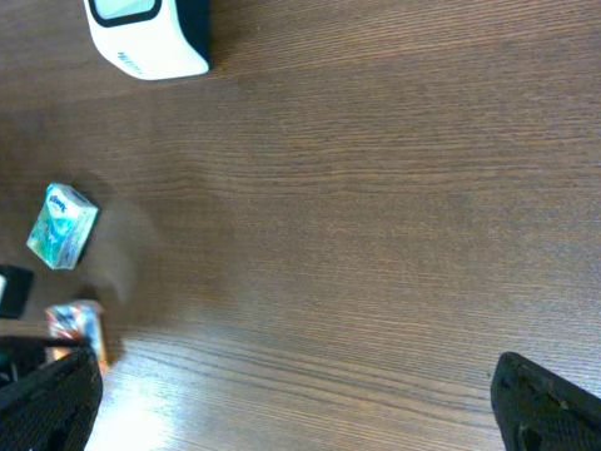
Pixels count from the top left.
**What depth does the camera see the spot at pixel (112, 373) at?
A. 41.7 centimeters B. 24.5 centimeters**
A. 41.7 centimeters

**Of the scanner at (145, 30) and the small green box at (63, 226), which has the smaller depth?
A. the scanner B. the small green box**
A. the scanner

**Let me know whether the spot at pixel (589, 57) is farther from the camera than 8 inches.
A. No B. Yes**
B. Yes

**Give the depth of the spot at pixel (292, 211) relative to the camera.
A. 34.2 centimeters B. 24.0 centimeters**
A. 34.2 centimeters

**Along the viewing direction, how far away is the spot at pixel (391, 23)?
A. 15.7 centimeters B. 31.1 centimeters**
B. 31.1 centimeters

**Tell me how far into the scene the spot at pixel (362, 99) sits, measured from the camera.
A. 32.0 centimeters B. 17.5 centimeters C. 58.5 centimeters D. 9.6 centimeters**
A. 32.0 centimeters

